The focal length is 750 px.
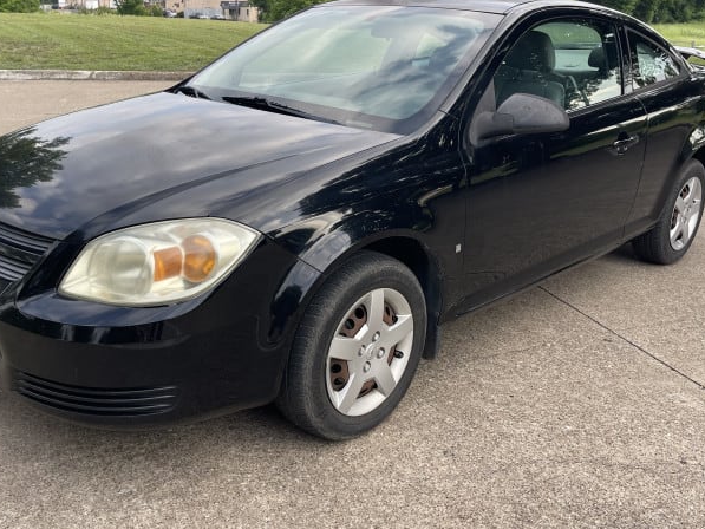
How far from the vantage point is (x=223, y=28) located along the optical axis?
2705 centimetres

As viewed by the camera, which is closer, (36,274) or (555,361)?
(36,274)

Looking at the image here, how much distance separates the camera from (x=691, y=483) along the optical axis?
8.45 feet

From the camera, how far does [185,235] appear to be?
85.1 inches

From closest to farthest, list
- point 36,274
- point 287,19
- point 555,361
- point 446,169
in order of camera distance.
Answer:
point 36,274, point 446,169, point 555,361, point 287,19

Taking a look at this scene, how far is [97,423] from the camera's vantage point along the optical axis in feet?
7.09

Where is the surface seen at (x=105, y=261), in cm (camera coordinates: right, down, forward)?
(-71, -1, 214)

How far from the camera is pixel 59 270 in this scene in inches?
84.5

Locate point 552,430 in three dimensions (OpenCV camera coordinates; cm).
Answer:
(74, 62, 284)

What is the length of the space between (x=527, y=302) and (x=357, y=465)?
179 cm

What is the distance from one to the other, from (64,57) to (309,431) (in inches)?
535

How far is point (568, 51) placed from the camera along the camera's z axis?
11.8 ft

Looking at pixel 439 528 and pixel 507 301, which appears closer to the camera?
pixel 439 528

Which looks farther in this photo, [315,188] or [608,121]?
[608,121]

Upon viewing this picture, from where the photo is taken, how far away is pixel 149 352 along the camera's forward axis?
208 cm

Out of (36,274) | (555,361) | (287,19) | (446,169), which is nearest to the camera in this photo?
(36,274)

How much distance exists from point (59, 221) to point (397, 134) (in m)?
1.22

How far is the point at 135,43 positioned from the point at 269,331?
55.8 ft

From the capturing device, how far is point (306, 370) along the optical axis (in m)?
2.39

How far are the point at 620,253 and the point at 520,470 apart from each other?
8.77 feet

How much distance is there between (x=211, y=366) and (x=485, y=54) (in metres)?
1.72

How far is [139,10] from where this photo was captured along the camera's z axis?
75.4 m

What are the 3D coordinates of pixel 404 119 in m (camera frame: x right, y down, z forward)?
(0.20, -0.55, 2.83)
